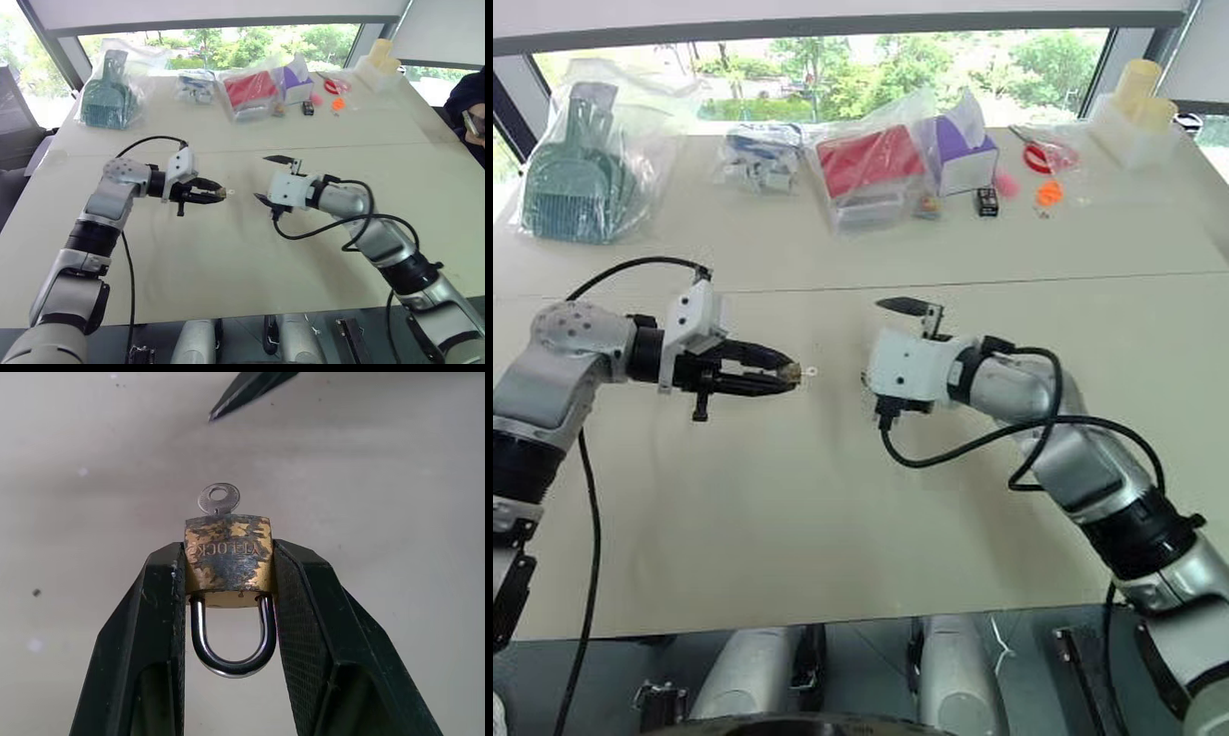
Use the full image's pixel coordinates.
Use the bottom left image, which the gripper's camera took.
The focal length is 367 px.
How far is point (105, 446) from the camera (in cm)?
20.5
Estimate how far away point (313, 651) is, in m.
0.064
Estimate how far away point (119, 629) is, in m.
0.068
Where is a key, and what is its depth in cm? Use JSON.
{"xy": [218, 498], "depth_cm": 11.2}
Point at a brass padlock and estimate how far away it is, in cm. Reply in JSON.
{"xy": [229, 560], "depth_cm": 9.0}
